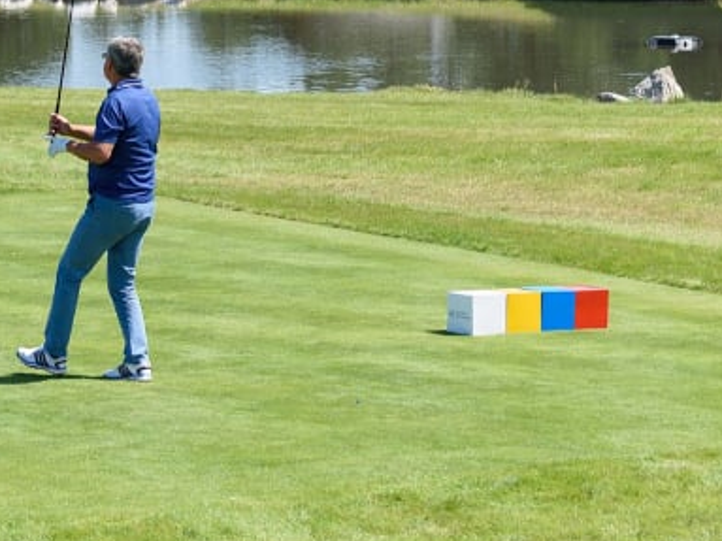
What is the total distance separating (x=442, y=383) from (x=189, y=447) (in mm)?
2542

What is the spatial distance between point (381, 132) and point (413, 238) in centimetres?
1205

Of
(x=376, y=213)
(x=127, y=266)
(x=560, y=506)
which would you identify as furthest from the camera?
(x=376, y=213)

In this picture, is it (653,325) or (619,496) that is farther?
(653,325)

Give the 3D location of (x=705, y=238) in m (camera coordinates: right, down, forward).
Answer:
(4.19, -0.39, 27.08)

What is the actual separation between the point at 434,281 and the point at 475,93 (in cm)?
2734

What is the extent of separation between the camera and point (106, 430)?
1318cm

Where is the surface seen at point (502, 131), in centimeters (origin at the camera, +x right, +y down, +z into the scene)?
(232, -230, 3642)

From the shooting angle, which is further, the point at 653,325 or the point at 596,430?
the point at 653,325

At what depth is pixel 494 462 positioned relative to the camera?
41.6ft

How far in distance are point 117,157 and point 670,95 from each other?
32634 mm

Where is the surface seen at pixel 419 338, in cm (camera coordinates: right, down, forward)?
(43, 50, 1650)

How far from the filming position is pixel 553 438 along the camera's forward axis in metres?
13.2

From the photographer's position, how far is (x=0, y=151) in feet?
109

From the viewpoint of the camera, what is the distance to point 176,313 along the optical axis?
56.3ft

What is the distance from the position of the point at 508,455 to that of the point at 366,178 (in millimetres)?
19186

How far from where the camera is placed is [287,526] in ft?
37.6

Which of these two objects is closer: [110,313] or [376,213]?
[110,313]

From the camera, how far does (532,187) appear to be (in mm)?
31012

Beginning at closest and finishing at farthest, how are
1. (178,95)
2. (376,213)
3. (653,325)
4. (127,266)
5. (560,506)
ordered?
(560,506) → (127,266) → (653,325) → (376,213) → (178,95)

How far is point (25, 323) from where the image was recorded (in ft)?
55.5

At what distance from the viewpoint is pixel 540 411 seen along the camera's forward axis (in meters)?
14.0

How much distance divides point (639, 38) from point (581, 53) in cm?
654
